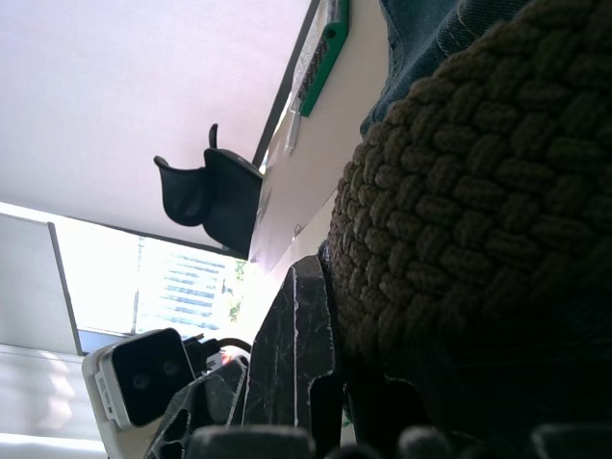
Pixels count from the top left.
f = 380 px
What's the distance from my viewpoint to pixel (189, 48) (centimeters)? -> 90.5 cm or so.
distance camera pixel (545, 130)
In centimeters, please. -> I'd estimate 6.0 cm.
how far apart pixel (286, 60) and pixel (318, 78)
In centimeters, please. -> Just about 43.7 cm.
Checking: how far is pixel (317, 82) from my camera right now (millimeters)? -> Roughly 507 mm.
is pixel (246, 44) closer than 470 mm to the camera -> no
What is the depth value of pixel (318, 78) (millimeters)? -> The depth is 501 mm.
